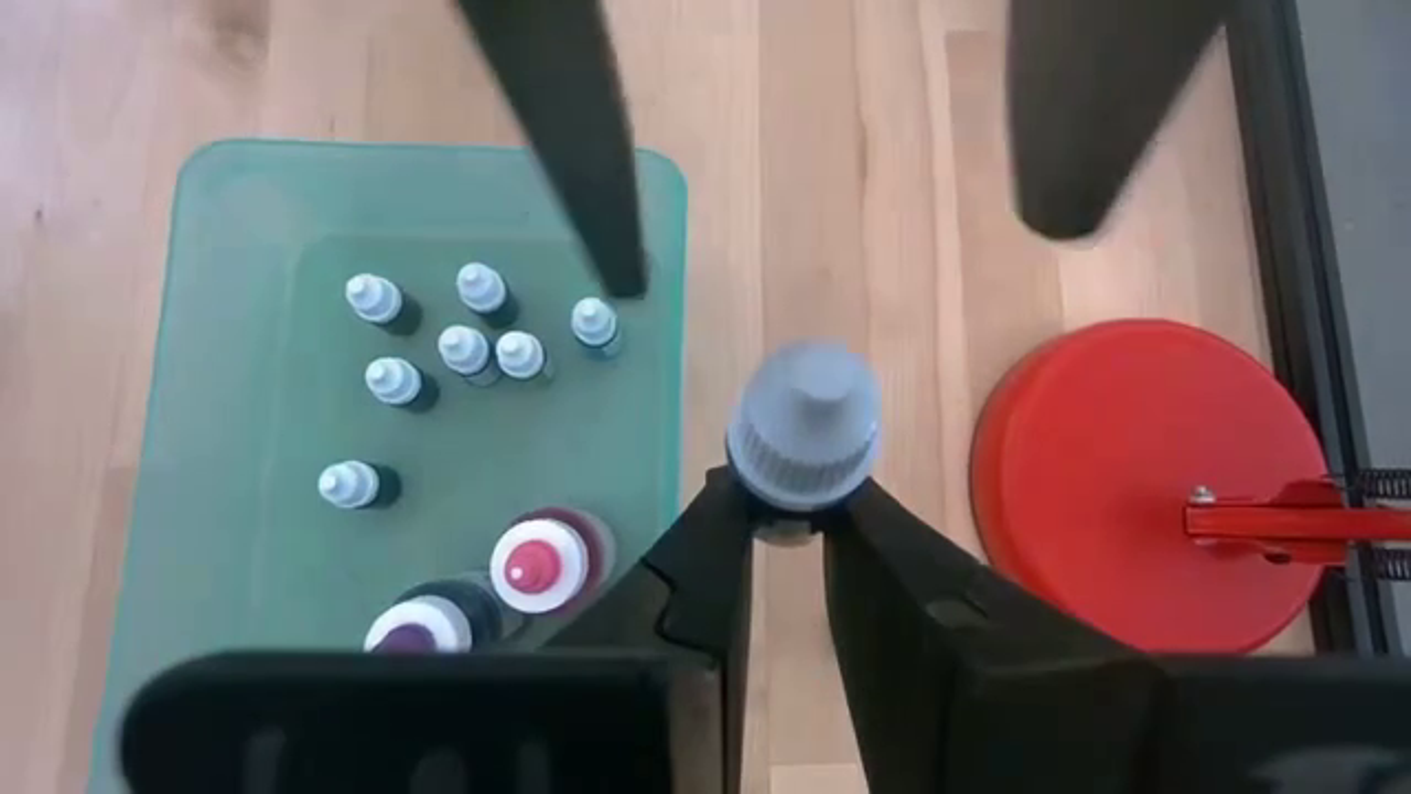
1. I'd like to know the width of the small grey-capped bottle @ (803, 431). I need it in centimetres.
approx. 1.7 cm
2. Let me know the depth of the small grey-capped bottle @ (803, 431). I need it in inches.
approx. 3.0 in
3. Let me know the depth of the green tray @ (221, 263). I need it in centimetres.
approx. 30.1 cm
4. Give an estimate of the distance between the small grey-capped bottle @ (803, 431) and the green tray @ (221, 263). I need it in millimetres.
approx. 316 mm
